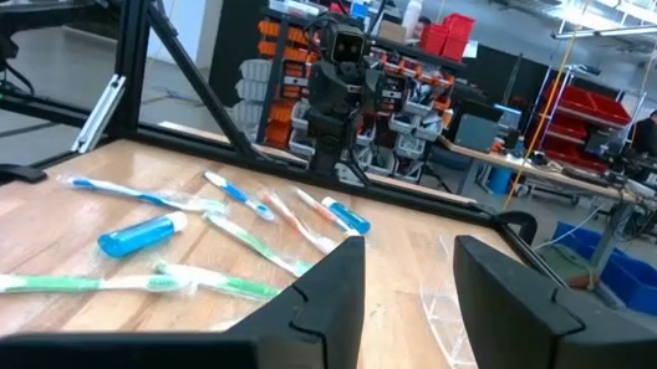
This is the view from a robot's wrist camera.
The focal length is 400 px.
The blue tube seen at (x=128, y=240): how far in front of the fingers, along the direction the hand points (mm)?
Roughly 255 mm
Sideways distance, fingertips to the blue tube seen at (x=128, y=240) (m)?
Left: 0.252 m
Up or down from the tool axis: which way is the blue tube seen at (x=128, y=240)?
Down
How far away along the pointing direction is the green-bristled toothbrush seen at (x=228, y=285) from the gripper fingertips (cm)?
Roughly 23.7 cm
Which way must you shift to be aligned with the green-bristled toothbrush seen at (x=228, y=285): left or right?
Left
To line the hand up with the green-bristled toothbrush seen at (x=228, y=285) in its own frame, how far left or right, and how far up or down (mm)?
Left: 151 mm / down: 178 mm
